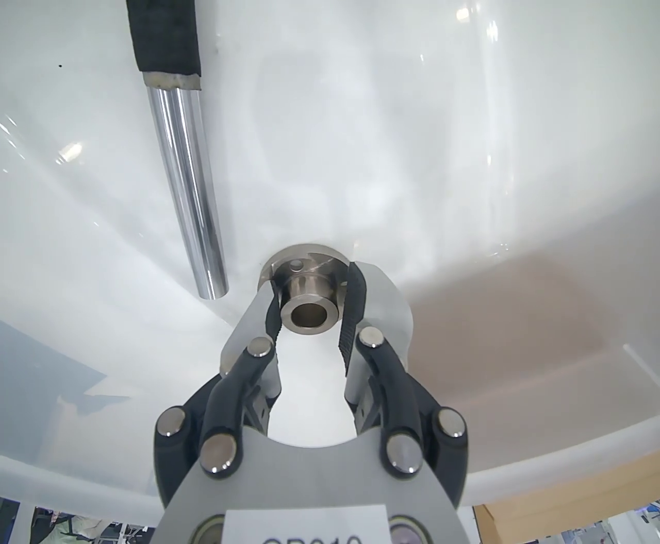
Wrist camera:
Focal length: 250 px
Input: Determine whether the black sleeve near column 165, row 38 is located at a distance greater than 40 millimetres from the camera.
Output: yes
Input: please estimate depth for pixel column 254, row 257
Output: 138 millimetres
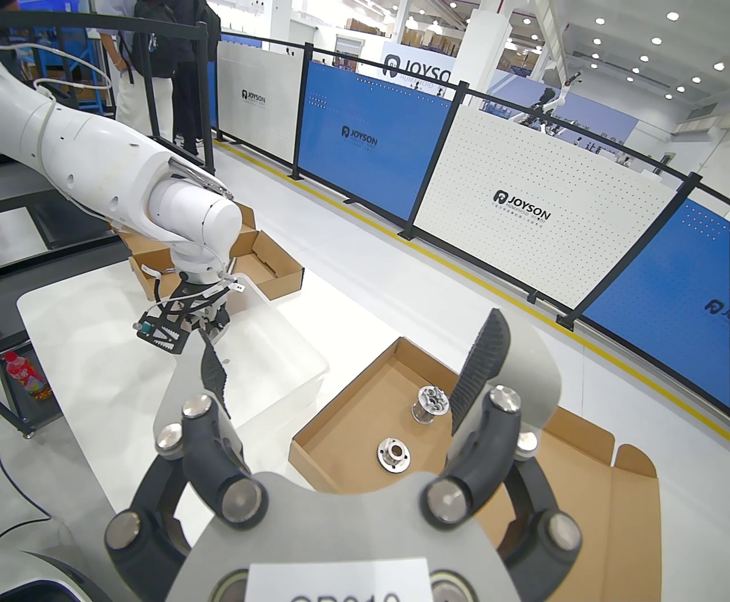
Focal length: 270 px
Input: Determine whether pixel column 351, row 158 is located at a distance greater than 3000 millimetres from the camera.
Output: no
Input: please estimate depth for pixel column 239, row 89
Output: 2679 millimetres
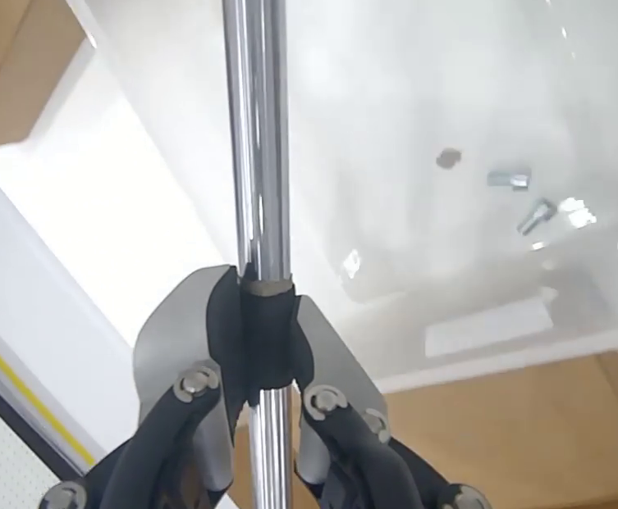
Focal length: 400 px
Input: Determine whether pixel column 370, row 342 is located at a distance greater than 130 millimetres from the camera.
Output: yes
Input: please estimate depth for pixel column 529, row 350
Output: 272 millimetres
